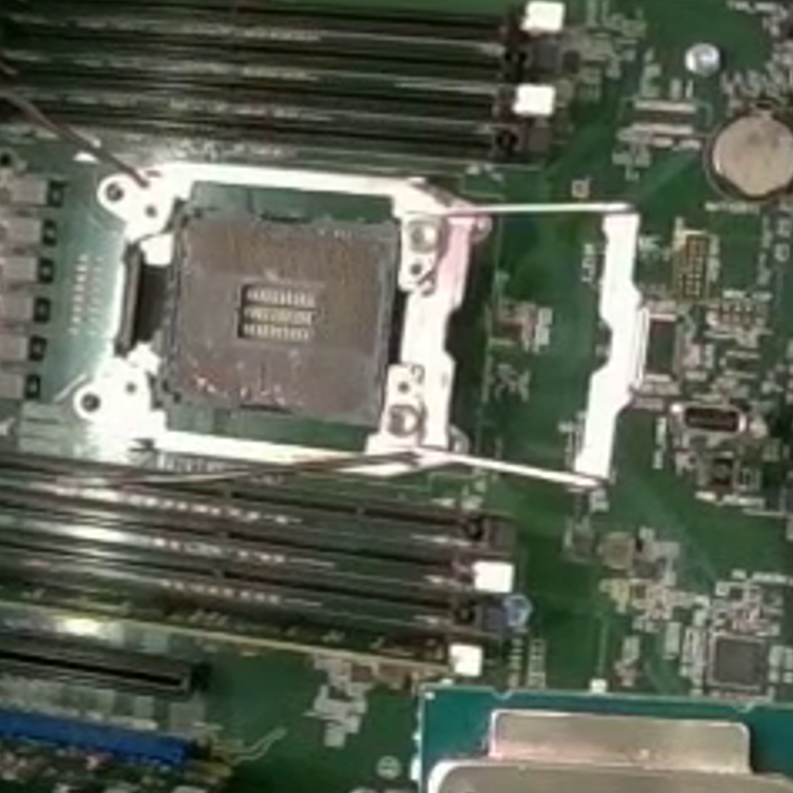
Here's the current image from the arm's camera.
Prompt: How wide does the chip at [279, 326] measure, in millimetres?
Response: It measures about 51 millimetres.

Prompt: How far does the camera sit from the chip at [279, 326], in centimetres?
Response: Its depth is about 30.5 centimetres.

